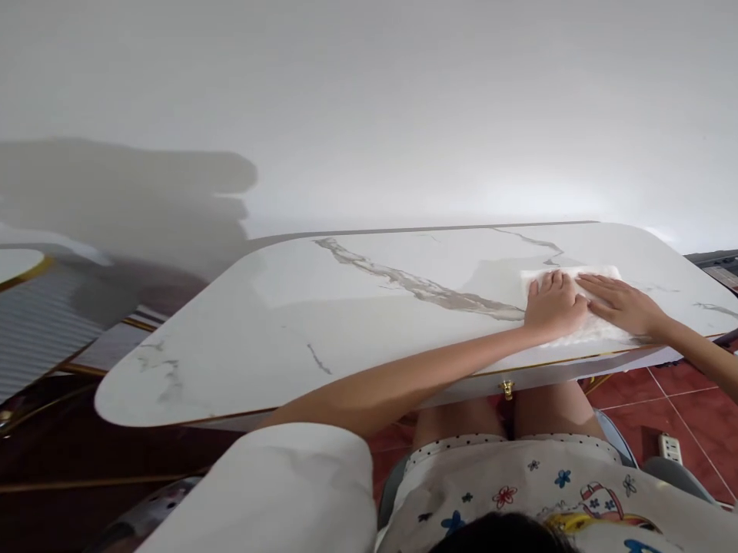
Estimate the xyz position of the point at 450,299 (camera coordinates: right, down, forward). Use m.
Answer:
(0.102, 0.047, 0.383)

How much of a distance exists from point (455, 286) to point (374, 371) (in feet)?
0.703

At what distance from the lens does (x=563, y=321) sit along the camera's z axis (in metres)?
0.226

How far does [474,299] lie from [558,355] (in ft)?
0.540

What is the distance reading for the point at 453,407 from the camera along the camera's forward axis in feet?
1.537

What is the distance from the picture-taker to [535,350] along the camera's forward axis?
25.8 centimetres

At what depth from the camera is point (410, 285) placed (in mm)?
446

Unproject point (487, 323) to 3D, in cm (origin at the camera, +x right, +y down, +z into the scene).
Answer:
(13.7, 8.7, 32.2)

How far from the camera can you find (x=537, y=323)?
241 millimetres

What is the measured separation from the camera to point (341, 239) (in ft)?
2.101

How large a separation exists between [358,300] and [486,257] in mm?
226

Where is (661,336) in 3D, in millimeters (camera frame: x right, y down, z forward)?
(306, 100, 169)

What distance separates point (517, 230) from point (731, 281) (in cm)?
70.6

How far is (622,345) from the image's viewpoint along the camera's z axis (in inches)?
8.30

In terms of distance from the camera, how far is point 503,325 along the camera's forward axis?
1.015ft

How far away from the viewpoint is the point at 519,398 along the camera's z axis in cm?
48.9

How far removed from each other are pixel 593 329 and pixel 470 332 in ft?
0.539

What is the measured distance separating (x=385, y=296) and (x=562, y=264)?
12.29 inches
